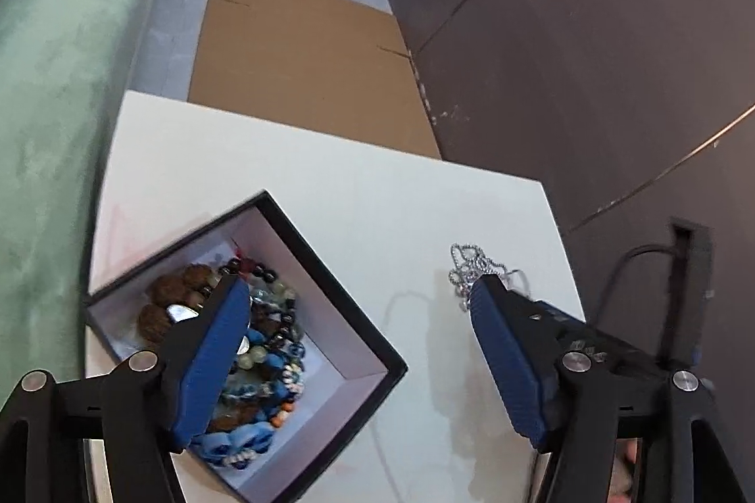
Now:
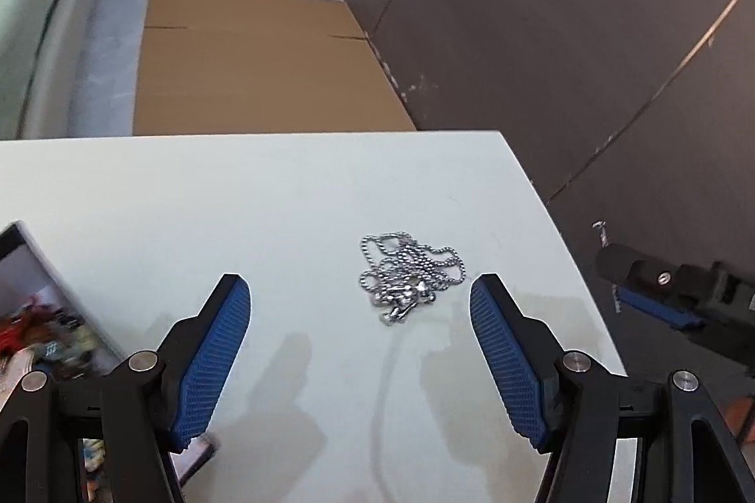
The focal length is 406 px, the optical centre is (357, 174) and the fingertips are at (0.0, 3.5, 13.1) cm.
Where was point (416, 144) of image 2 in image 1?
[462, 177]
